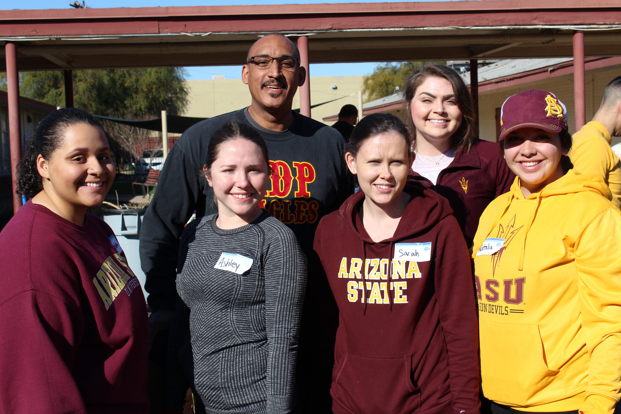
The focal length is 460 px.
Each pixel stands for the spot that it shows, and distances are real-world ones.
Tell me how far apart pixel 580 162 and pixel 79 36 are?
242 inches

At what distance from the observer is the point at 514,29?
691 cm

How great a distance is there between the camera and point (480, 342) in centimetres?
200

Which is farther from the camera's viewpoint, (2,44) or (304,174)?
(2,44)

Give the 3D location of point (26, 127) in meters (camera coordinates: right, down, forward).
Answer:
(-12.81, -3.57, 20.80)

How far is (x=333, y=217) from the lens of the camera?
2.22m

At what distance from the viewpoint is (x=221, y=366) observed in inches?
77.0

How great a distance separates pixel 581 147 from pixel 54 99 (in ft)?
105

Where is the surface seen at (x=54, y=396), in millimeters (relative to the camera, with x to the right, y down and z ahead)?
(-796, 589, 1435)

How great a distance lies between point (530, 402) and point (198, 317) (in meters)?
1.41

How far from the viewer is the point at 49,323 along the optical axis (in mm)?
1445

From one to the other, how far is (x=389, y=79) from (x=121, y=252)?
1339 inches

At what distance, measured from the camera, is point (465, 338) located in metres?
1.93

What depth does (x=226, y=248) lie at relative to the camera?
206 centimetres

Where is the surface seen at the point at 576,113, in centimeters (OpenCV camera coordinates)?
(389, -136, 674)

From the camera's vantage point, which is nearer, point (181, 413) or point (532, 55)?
point (181, 413)

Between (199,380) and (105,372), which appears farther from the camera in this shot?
(199,380)

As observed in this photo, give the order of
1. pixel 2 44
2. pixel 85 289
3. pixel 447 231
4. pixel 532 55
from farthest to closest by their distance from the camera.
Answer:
pixel 532 55 > pixel 2 44 > pixel 447 231 > pixel 85 289

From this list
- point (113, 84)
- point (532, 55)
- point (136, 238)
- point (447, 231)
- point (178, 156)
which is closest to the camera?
point (447, 231)

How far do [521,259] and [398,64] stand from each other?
3499 centimetres

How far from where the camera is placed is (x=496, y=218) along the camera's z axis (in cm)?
213

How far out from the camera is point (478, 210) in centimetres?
246

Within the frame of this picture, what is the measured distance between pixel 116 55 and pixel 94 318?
826 cm
